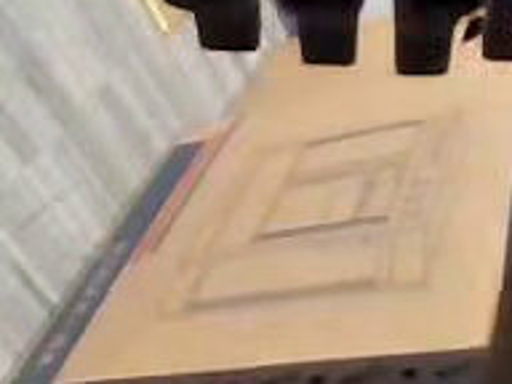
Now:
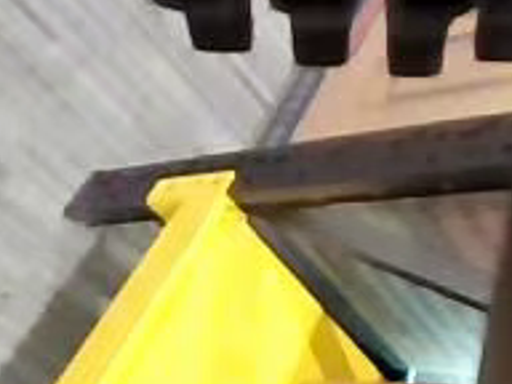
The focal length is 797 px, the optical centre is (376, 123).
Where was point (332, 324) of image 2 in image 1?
out of view
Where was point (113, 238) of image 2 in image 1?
out of view
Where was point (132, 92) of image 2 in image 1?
out of view
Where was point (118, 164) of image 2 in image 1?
out of view
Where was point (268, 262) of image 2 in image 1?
out of view
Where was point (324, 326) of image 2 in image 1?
out of view
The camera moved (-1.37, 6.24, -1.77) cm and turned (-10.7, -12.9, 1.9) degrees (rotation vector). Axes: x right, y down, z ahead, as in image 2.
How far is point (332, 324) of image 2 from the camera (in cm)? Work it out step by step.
In image 1: out of view, so can't triangulate
Estimated depth ≈ 70.8 cm
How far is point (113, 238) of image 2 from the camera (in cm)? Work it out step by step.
In image 1: out of view, so can't triangulate
Estimated depth ≈ 83.5 cm
